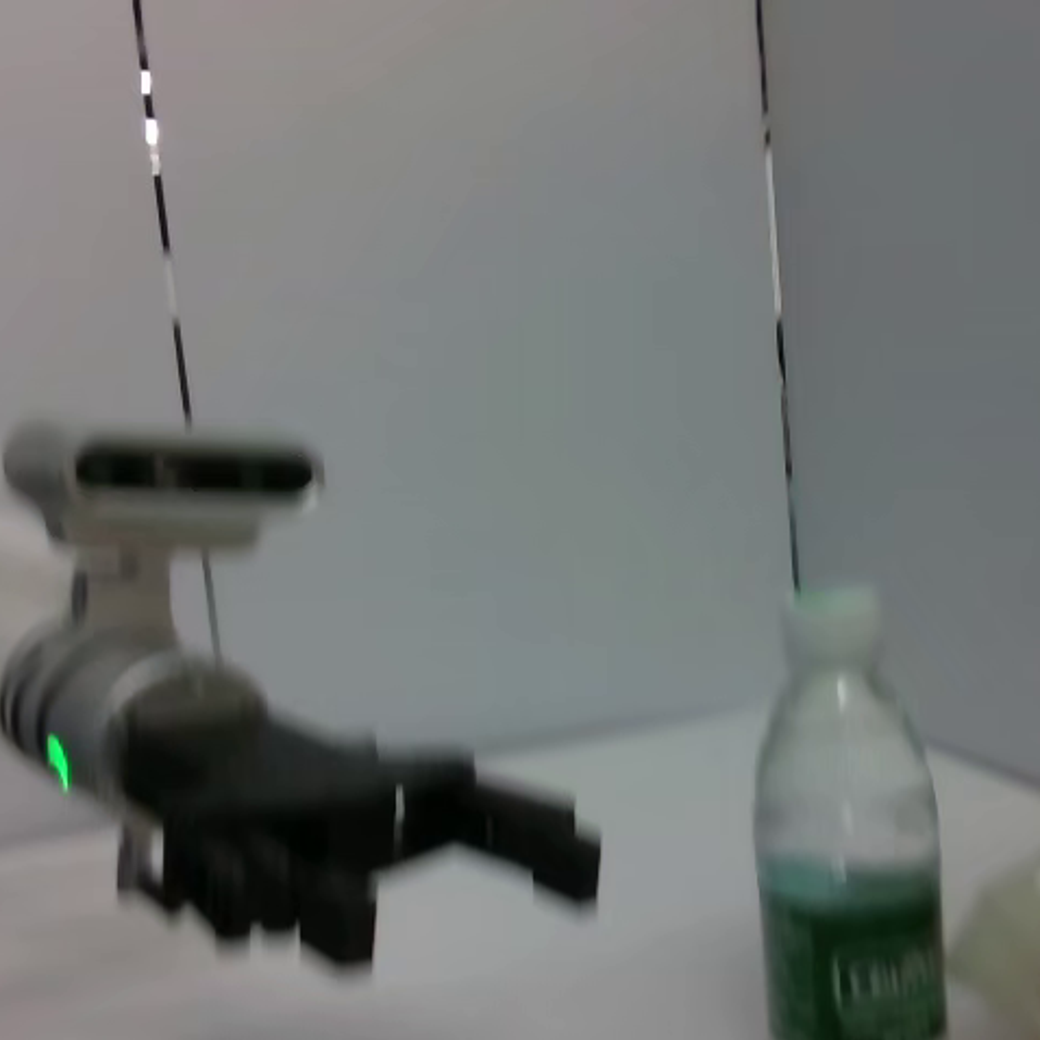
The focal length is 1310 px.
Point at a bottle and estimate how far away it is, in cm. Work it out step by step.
Position in the image: (845, 793)
Edge pixels: (755, 821), (937, 814)
Size in the image = √((937 - 755)² + (821 - 814)²) = 182 px
Physical size ≈ 5.8 cm
Distance = focal length · physical size / size in the image = 1310 · 5.8 / 182 = 41.7 cm
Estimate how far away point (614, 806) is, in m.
0.771
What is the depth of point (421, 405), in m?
0.863
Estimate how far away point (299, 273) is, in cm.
83.1
